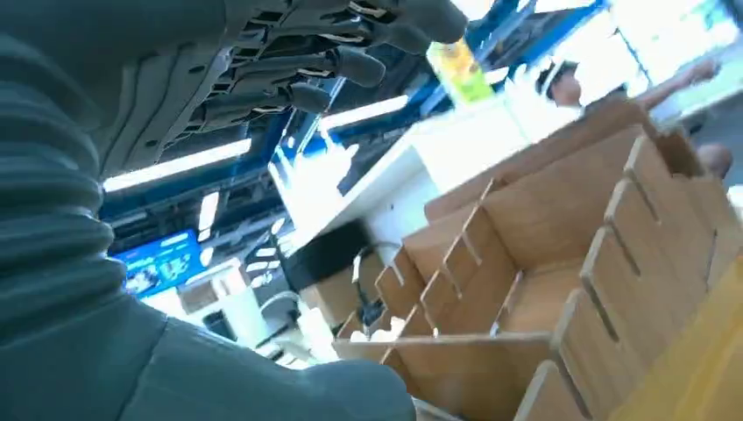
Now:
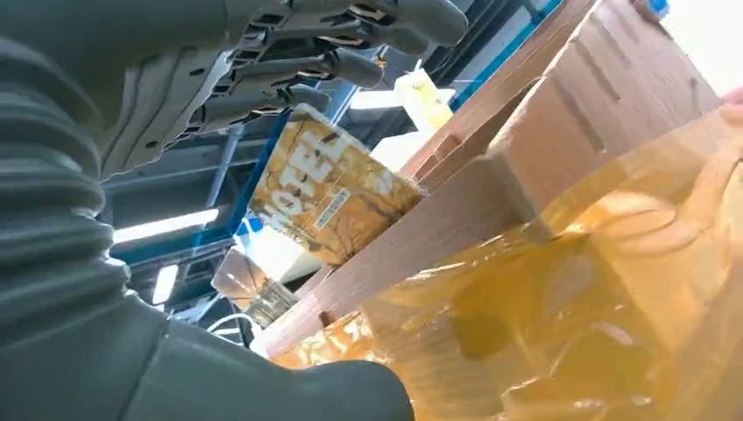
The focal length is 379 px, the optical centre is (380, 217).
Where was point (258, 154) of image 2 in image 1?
hidden
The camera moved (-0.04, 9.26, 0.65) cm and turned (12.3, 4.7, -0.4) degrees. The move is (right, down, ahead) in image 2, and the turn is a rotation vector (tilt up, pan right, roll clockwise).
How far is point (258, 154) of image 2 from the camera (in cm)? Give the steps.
In image 1: hidden, so can't triangulate
Estimated depth: about 341.4 cm
